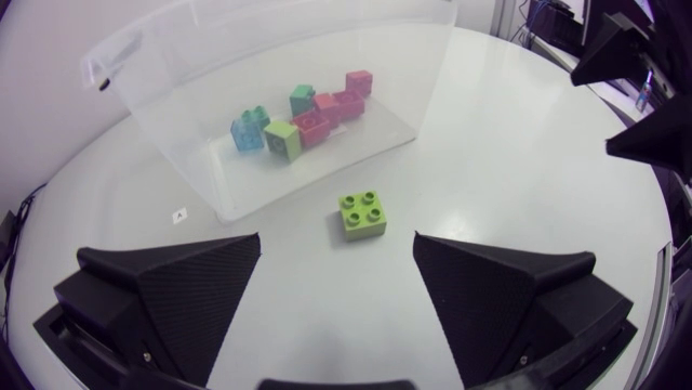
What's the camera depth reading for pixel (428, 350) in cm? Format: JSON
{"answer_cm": 13.0}

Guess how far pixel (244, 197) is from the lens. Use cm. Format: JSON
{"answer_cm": 20.1}

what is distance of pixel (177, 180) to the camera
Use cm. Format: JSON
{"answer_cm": 24.9}

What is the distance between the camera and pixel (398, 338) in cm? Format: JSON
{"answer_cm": 13.8}

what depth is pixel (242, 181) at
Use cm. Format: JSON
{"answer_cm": 18.5}

